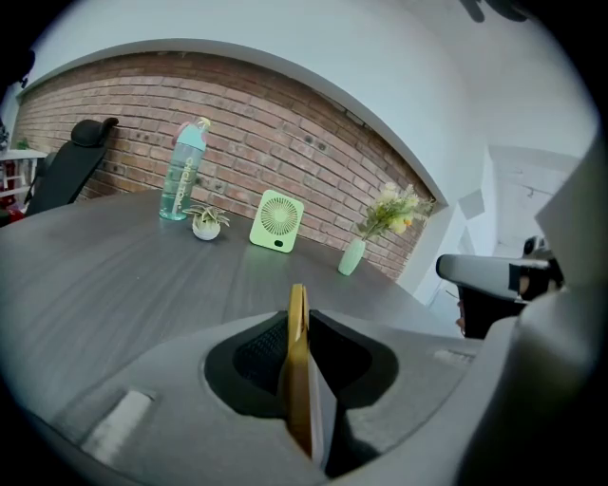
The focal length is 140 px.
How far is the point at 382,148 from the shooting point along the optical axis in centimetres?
68.3

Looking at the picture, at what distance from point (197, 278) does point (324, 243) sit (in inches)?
26.34

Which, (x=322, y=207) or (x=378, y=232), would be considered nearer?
(x=378, y=232)

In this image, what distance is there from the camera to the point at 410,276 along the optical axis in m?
1.02

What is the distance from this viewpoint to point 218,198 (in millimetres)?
569

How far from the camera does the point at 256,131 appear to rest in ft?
1.68

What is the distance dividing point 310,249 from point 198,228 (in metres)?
0.41

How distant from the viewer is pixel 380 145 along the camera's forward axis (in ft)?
2.21

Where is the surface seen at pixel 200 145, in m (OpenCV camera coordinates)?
(-0.257, -0.241, 0.273)

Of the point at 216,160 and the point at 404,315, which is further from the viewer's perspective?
the point at 216,160

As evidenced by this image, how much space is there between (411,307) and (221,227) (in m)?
0.72

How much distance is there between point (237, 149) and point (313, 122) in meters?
0.37

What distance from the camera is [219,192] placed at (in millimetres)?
561

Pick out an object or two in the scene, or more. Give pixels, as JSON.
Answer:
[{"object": "calculator", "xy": [296, 371]}]

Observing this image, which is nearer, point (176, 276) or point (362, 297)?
point (176, 276)

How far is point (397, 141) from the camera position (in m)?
0.58

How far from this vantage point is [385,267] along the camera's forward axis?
1.01m

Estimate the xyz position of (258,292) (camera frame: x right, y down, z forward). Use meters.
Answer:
(-0.075, 0.086, 0.228)
